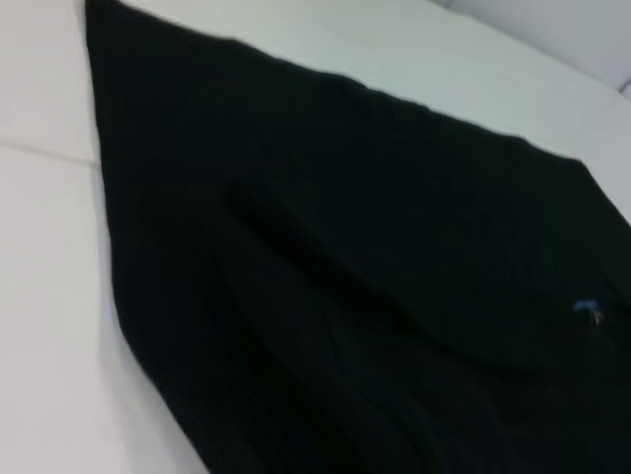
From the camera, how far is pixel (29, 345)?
around 20.8 cm
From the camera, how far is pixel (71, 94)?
around 31.8 cm
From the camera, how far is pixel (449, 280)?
around 36.8 cm
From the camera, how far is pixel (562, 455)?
around 30.5 cm
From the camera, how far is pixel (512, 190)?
around 51.3 cm
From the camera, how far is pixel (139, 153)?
around 30.8 cm
